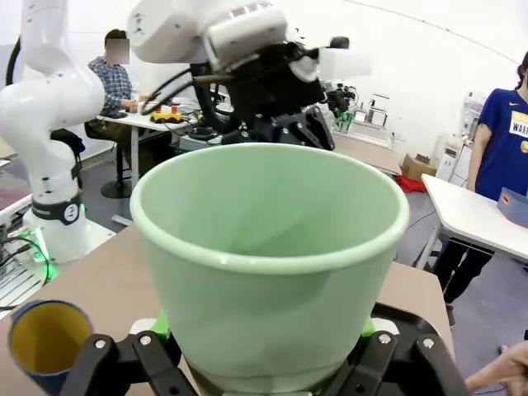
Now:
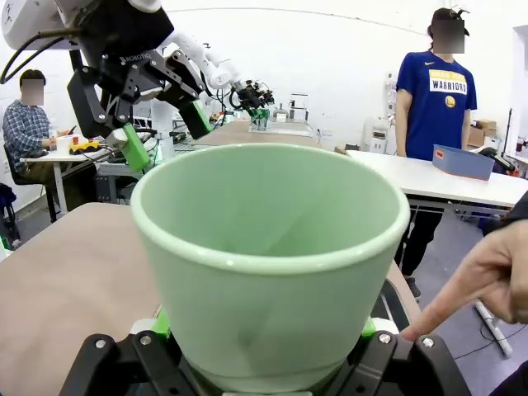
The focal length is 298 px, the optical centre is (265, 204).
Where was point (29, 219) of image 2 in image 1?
[93, 169]
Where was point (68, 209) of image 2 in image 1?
[139, 172]
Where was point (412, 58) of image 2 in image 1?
[498, 96]
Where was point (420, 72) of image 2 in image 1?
[503, 111]
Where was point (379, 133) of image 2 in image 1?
[451, 150]
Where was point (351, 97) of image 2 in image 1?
[430, 108]
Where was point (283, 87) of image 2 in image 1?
[365, 84]
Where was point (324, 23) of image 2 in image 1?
[415, 29]
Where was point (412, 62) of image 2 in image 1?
[498, 99]
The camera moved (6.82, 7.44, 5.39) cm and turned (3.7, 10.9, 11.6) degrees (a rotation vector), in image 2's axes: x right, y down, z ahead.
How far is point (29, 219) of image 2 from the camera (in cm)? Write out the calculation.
Same point in image 1: (93, 169)
Lens distortion: too large to triangulate
Depth: about 240.5 cm
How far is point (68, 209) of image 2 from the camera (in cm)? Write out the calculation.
Same point in image 1: (139, 172)
Lens distortion: too large to triangulate
Depth: about 170.8 cm
